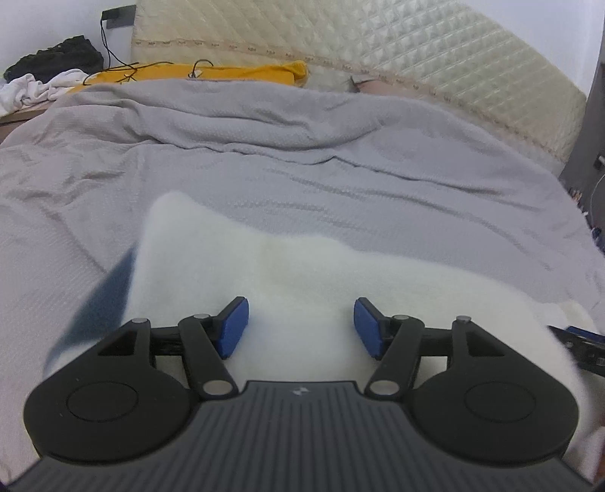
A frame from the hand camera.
### Given pixel (x=450, y=220) and pixel (x=314, y=126), return the one farther from the camera.
(A) pixel (x=314, y=126)
(B) pixel (x=450, y=220)
A

### Given pixel (x=377, y=67) and pixel (x=519, y=232), return the one farther from the camera.
(A) pixel (x=519, y=232)
(B) pixel (x=377, y=67)
B

### Given pixel (x=455, y=163) and pixel (x=279, y=17), return the one farther from the camera.
(A) pixel (x=455, y=163)
(B) pixel (x=279, y=17)
B

### Please report the distance between the lens and pixel (x=430, y=178).
(A) 19.4 inches
(B) 11.0 inches
(C) 34.2 inches
A

